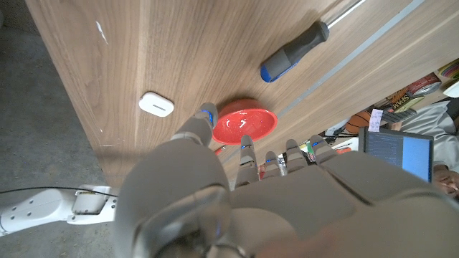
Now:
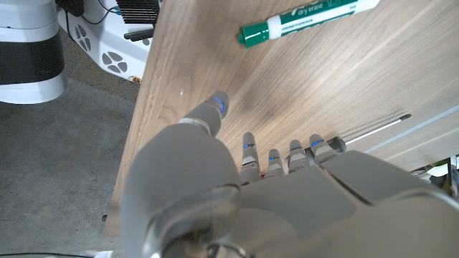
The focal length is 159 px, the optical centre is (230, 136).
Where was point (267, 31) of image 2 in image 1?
out of view
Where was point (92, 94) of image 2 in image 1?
hidden
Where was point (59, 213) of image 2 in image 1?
[65, 170]
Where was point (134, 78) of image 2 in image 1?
hidden
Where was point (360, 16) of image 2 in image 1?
out of view
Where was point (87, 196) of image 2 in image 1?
[89, 154]
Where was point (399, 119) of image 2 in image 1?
out of view
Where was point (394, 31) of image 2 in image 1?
out of view
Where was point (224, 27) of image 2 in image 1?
out of view
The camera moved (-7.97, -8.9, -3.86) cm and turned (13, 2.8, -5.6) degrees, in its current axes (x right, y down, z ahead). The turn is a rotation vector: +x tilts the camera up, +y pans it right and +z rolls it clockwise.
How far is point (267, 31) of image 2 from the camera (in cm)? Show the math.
In image 1: out of view, so can't triangulate
Estimated depth: about 14.7 cm
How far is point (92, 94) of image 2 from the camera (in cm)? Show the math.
In image 1: hidden, so can't triangulate
Estimated depth: about 113.0 cm
